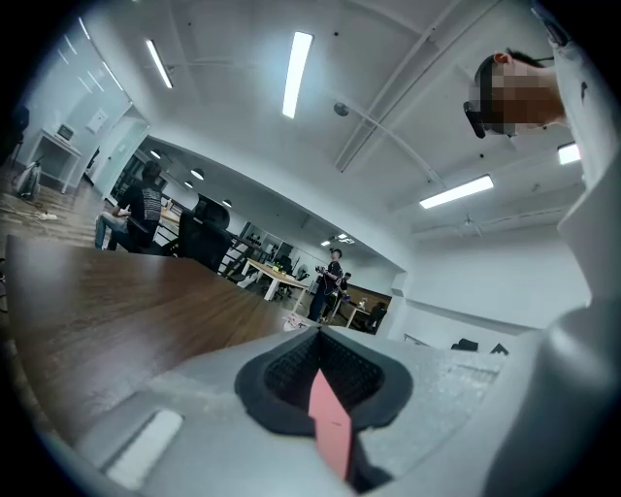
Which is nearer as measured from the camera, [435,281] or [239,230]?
[435,281]

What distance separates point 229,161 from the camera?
8.228 ft

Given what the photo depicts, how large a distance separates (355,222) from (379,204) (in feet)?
2.82

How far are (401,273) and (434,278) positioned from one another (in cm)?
92.5

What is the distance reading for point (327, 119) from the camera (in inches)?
80.23

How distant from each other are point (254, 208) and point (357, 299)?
4.65 metres

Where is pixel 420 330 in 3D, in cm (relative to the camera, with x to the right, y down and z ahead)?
(215.8, 161.1, 236.1)

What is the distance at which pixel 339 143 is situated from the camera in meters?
2.43

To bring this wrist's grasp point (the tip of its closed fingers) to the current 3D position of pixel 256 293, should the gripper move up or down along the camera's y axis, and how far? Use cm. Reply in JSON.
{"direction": "down", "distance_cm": 94.7}

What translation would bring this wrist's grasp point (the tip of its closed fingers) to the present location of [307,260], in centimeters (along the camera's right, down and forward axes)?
(-25.5, 26.9, 490.2)

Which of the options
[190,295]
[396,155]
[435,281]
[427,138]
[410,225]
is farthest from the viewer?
[410,225]

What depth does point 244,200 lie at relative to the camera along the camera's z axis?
443.4 centimetres

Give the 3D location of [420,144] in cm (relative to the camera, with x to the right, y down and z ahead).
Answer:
(162.7, -164.5, 163.5)

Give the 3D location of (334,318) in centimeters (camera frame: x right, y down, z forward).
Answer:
(66.0, 223.5, 454.5)

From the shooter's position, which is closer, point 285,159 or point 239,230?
point 285,159

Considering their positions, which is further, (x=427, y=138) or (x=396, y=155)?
(x=396, y=155)

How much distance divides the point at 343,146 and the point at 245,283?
140.03 inches

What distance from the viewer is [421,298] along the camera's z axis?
8.698 feet

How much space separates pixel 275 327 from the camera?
483 millimetres

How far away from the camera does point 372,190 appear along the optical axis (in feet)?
10.46

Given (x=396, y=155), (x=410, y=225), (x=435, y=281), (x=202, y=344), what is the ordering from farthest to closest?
(x=410, y=225), (x=435, y=281), (x=396, y=155), (x=202, y=344)

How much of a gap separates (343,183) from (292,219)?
2.24 m

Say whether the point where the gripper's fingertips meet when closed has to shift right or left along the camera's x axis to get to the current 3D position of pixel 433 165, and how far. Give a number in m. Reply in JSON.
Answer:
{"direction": "right", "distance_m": 1.959}

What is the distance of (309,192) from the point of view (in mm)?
2858

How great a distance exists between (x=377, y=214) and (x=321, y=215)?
1383 mm

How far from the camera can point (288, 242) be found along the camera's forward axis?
4.75 metres

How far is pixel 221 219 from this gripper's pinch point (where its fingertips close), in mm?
1019
